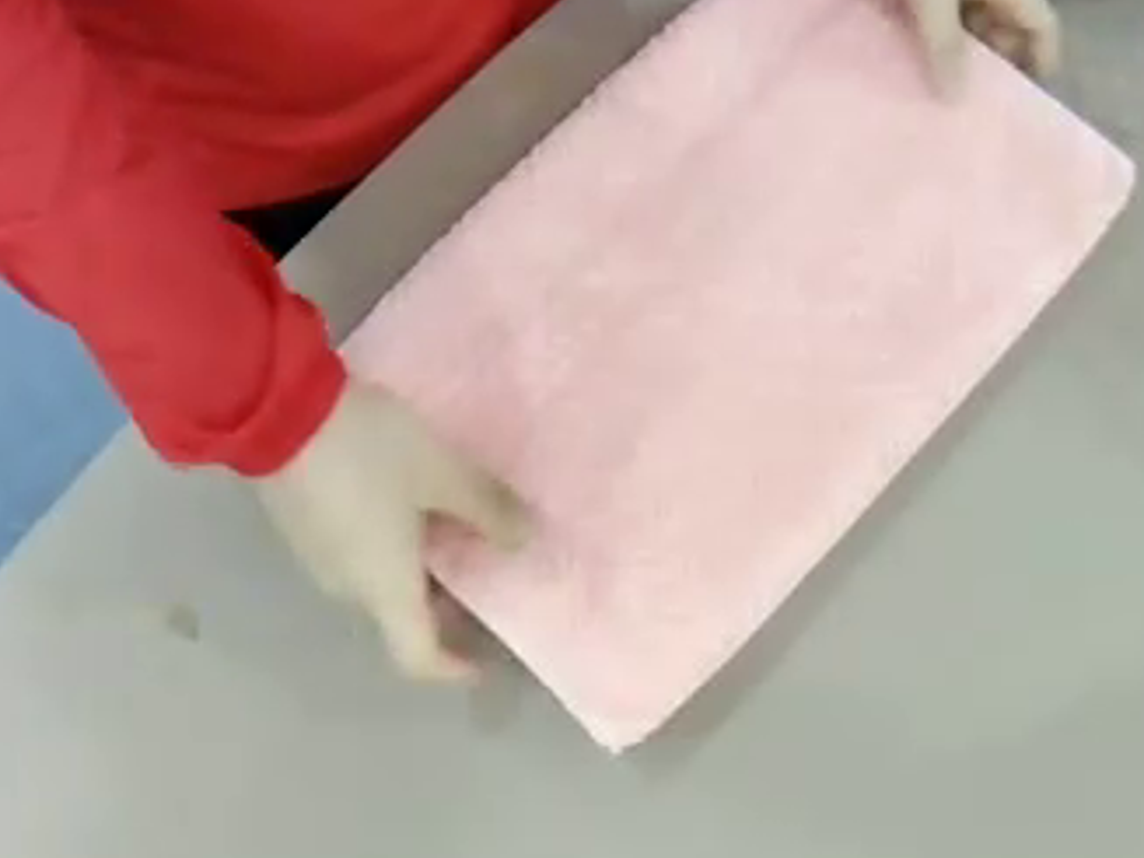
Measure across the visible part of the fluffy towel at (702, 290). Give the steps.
True size ~ 24.5 cm
Opposite edges: (549, 137), (891, 479)
Size in the image = sqrt((891 - 549)**2 + (479 - 137)**2) = 484 px
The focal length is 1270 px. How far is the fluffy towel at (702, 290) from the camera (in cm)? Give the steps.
Distance from the camera = focal length * true size / size in the image = 1270 * 24.5 / 484 = 64.3 cm
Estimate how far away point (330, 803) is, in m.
0.61
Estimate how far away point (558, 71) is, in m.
0.67
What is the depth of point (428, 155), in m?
0.66
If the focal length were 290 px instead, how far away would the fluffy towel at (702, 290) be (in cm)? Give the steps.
Distance from the camera = focal length * true size / size in the image = 290 * 24.5 / 484 = 14.7 cm
